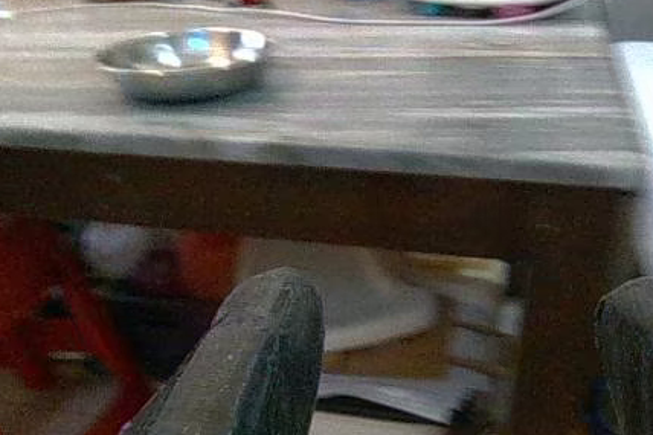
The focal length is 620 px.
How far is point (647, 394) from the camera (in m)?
0.083
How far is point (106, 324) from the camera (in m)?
0.941
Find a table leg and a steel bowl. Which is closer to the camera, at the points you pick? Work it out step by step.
Table leg: pixel (557, 367), depth ≈ 45.3 cm
Steel bowl: pixel (197, 51), depth ≈ 51.1 cm
Comparison: 45.3 < 51.1
Closer: table leg
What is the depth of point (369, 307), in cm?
90.6
